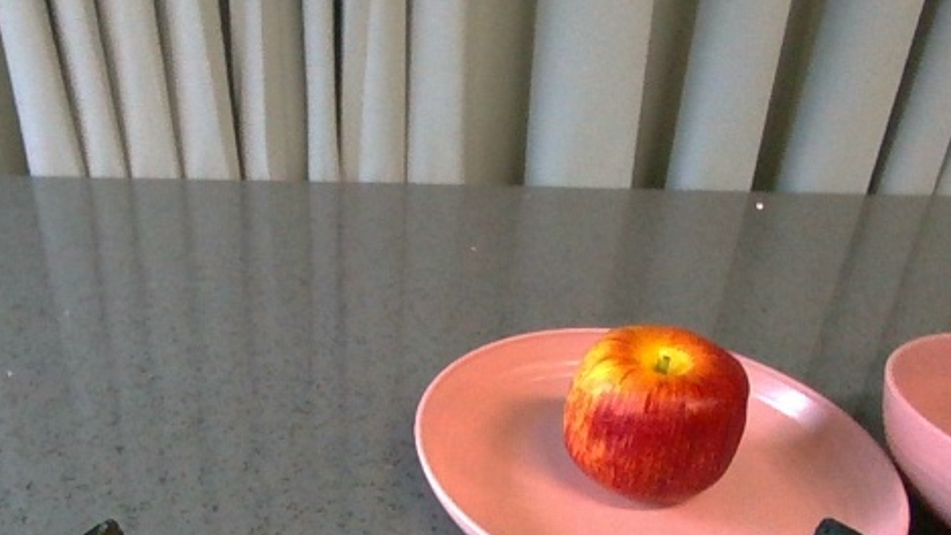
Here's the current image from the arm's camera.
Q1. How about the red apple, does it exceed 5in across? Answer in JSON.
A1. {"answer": false}

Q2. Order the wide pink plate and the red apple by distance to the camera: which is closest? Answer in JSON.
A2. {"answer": "red apple"}

